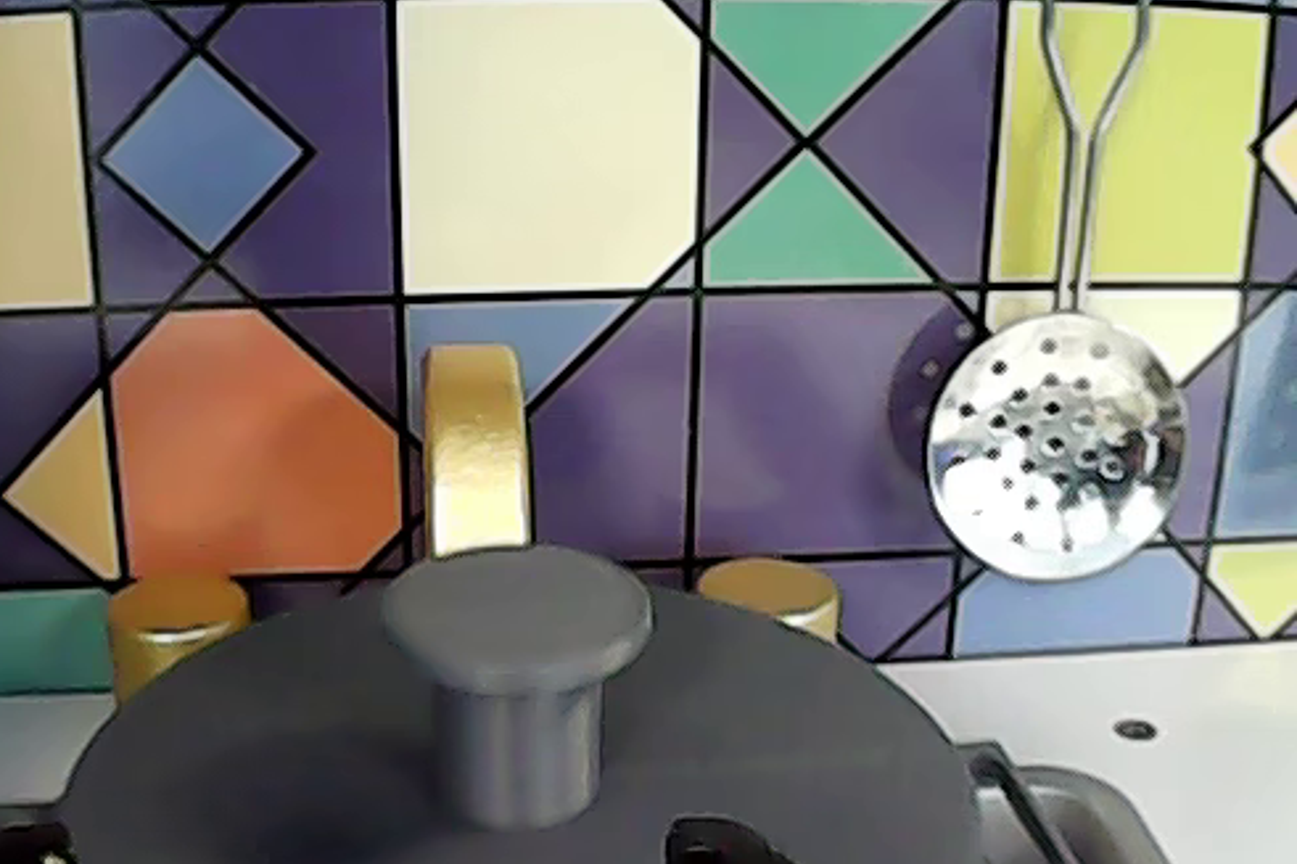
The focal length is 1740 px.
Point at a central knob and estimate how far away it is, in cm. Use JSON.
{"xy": [521, 669], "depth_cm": 15.2}
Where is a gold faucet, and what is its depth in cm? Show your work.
Location: (474, 447)
Endpoints: (424, 451), (527, 447)
Span in pixels = √((527 - 424)² + (451 - 447)²) = 103 px
True span ≈ 1.5 cm
Distance from the camera = focal length · true span / span in pixels = 1740 · 1.5 / 103 = 25.3 cm
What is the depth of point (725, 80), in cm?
29.8
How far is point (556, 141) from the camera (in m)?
0.301
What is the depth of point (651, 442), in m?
0.327
